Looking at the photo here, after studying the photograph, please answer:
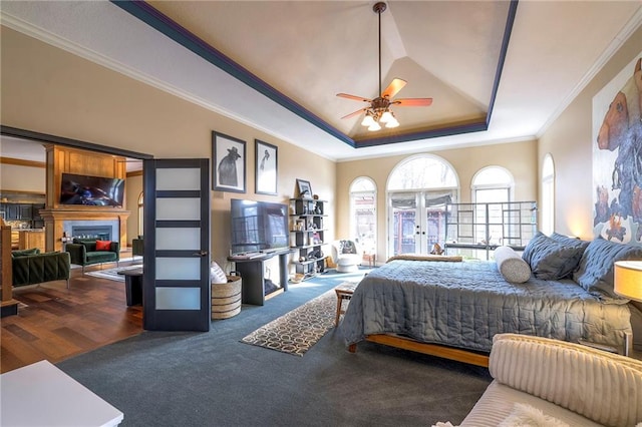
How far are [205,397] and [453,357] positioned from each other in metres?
2.05

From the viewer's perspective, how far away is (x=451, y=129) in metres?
5.43

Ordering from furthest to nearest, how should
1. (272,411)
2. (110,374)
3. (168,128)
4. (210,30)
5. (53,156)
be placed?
(53,156)
(168,128)
(210,30)
(110,374)
(272,411)

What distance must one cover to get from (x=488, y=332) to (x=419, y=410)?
0.84 meters

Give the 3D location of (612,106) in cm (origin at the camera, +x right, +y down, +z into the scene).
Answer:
(271, -99, 259)

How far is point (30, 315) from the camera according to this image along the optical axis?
378cm

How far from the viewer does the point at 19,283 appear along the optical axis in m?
4.65

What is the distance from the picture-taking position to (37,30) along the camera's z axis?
8.07ft

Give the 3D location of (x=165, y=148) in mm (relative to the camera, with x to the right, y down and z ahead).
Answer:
(-2013, -835, 3590)

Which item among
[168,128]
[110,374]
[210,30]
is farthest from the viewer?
[168,128]

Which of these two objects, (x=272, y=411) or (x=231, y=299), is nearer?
(x=272, y=411)

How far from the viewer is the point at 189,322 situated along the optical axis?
336 cm

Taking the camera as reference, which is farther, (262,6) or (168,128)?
(168,128)

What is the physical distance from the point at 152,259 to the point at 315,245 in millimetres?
3489

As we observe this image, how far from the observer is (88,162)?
6.77 meters

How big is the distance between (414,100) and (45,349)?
15.6 ft

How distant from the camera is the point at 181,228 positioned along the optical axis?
3445 mm

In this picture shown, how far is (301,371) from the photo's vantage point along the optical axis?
96.0 inches

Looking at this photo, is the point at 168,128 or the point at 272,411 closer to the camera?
the point at 272,411

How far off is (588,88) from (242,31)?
3.95 m

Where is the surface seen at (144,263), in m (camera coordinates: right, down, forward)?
(-2.15, 0.61, 3.40)

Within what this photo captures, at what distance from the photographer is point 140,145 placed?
332 cm

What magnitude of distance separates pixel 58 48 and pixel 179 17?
1.19 metres
